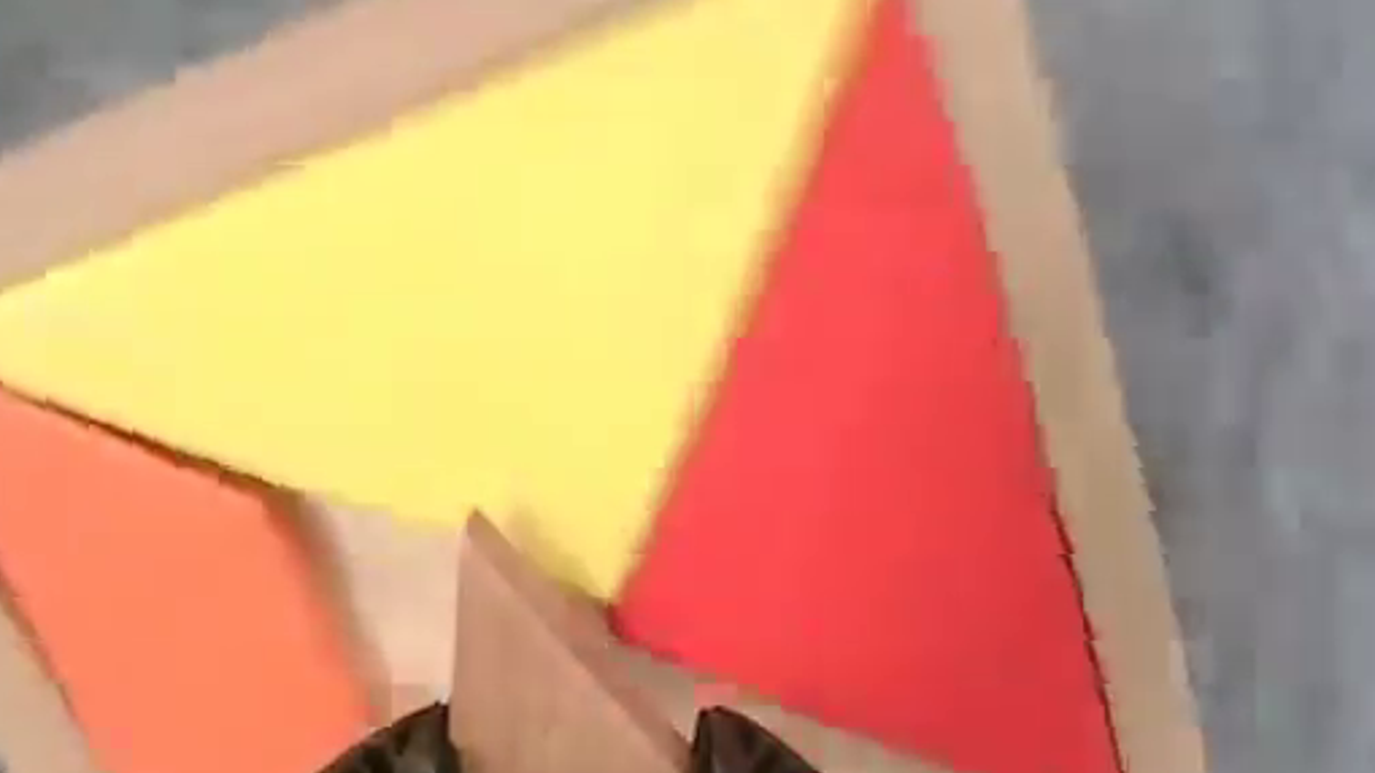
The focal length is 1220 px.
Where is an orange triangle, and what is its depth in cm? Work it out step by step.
Position in the image: (122, 582)
Endpoints: (17, 615), (238, 484)
Size in the image = √((238 - 17)² + (615 - 484)²) = 257 px
Actual size ≈ 2.5 cm
Distance from the camera = focal length × actual size / size in the image = 1220 × 2.5 / 257 = 11.9 cm
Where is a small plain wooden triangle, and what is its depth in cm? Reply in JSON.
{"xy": [544, 714], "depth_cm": 11.3}
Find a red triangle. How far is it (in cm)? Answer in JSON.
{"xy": [879, 531], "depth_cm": 13.0}
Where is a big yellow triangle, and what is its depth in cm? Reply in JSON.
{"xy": [447, 339], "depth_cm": 11.6}
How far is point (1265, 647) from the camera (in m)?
0.16
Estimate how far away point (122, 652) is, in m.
0.12
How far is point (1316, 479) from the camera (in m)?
0.15
